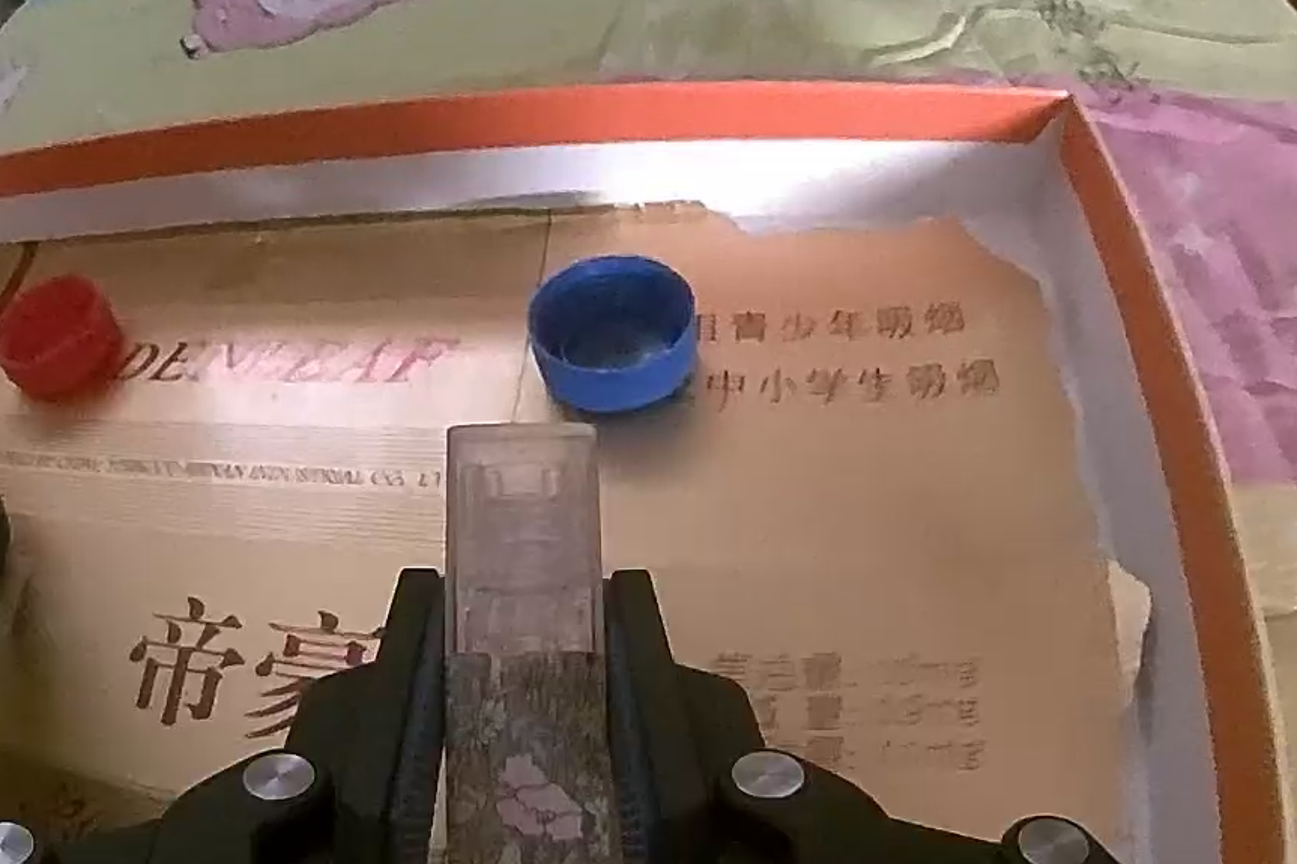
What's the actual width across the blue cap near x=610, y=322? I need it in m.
0.030

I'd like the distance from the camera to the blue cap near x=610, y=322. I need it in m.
0.166

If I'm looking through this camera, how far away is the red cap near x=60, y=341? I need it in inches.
7.5

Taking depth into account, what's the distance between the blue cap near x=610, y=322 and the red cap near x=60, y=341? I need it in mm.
123

